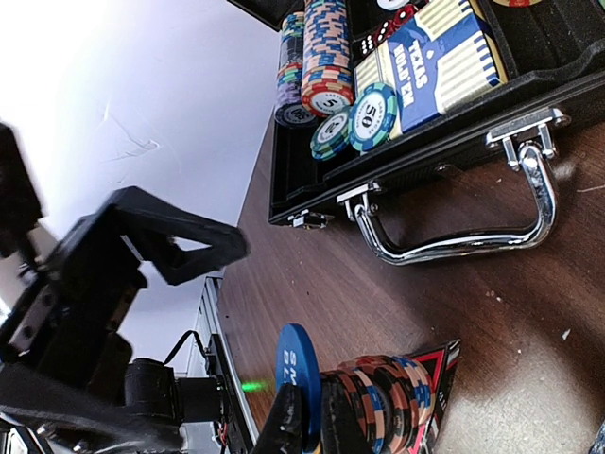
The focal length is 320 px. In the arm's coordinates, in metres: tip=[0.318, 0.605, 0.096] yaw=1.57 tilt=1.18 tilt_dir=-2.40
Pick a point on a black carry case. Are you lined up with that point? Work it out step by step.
Black carry case: pixel (551, 42)
Spot straight below the gripper: (441, 371)
Gap right in the picture ≈ 0.090 m
Gap up in the picture ≈ 0.125 m
Picture right, in the arm's axes = (cos(yaw), sin(yaw)) = (cos(1.57), sin(1.57)) = (0.001, 1.000)
Picture up, in the arm's axes = (-sin(yaw), cos(yaw)) = (-1.000, 0.001)
Move = gap right × picture right + gap up × picture up = 0.090 × (0.001, 1.000) + 0.125 × (-1.000, 0.001) = (-0.125, 0.090) m
Target = tip + move = (0.318, 0.605) + (-0.125, 0.090) = (0.193, 0.695) m
Distance to move = √((-0.125)² + 0.090²) = 0.154 m
Lined up (within 0.02 m)? 0.154 ≥ 0.02, so no
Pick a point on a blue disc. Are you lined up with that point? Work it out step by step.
Blue disc: pixel (297, 368)
Spot straight below the gripper: (441, 371)
Gap right in the picture ≈ -0.001 m
Gap up in the picture ≈ 0.010 m
Picture right, in the arm's axes = (cos(yaw), sin(yaw)) = (cos(1.57), sin(1.57)) = (0.001, 1.000)
Picture up, in the arm's axes = (-sin(yaw), cos(yaw)) = (-1.000, 0.001)
Move = gap right × picture right + gap up × picture up = -0.001 × (0.001, 1.000) + 0.010 × (-1.000, 0.001) = (-0.010, -0.001) m
Target = tip + move = (0.318, 0.605) + (-0.010, -0.001) = (0.308, 0.604) m
Distance to move = √((-0.010)² + (-0.001)²) = 0.010 m
Lined up (within 0.02 m)? 0.010 < 0.02, so yes
